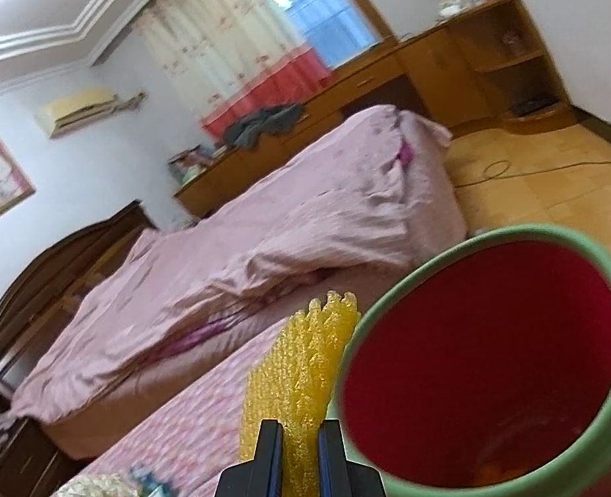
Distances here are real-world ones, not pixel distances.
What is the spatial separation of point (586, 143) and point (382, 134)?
42.50 inches

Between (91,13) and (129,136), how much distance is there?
4.174ft

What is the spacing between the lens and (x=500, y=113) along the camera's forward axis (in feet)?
7.682

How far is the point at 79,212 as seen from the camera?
269.3cm

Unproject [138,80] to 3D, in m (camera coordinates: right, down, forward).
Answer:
(-1.593, -1.711, 3.544)

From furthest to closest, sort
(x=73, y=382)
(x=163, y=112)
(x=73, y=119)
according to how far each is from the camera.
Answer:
(x=163, y=112) > (x=73, y=119) > (x=73, y=382)

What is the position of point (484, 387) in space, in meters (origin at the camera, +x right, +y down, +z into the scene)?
(0.192, 0.141, 0.388)

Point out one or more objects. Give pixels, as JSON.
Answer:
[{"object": "yellow foam net", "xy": [295, 375]}]

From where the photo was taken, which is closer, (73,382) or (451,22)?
(73,382)

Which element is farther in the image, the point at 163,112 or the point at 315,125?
the point at 163,112

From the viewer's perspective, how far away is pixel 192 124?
12.052 ft

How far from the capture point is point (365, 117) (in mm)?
1908

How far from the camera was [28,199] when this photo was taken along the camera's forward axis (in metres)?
2.360

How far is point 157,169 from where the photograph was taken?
362.9 cm

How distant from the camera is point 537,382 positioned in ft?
1.200

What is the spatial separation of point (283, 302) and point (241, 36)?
9.824 feet

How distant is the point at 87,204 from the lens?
2786 millimetres

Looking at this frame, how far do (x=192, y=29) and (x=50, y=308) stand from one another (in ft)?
8.384
